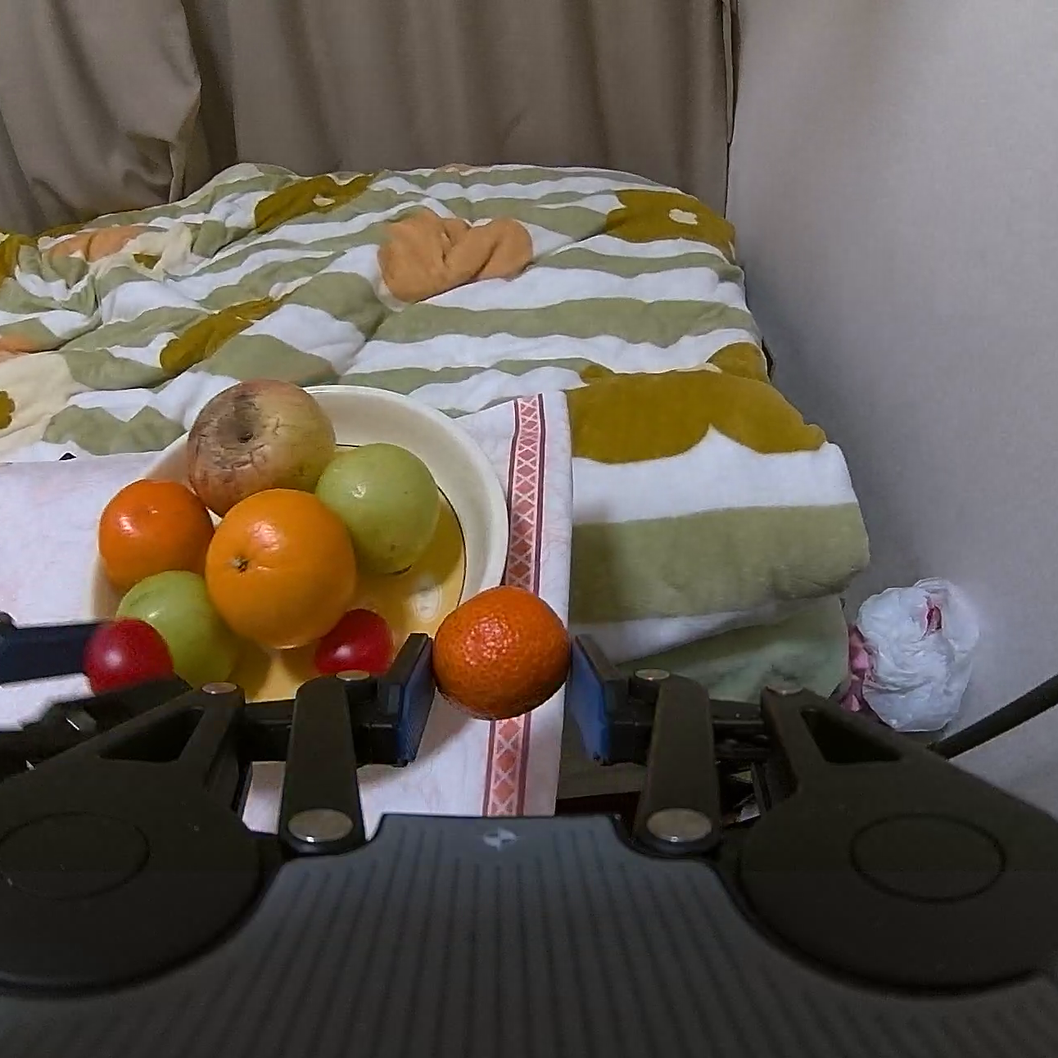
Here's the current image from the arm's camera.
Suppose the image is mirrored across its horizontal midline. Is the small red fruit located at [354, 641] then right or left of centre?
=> left
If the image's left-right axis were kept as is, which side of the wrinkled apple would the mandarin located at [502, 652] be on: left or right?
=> right
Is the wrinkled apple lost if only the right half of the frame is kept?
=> yes
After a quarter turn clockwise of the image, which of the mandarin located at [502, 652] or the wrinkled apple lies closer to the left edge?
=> the mandarin
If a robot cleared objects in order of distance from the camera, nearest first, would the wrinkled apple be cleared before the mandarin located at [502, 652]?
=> no
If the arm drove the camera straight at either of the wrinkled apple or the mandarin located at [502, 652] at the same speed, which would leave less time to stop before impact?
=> the mandarin
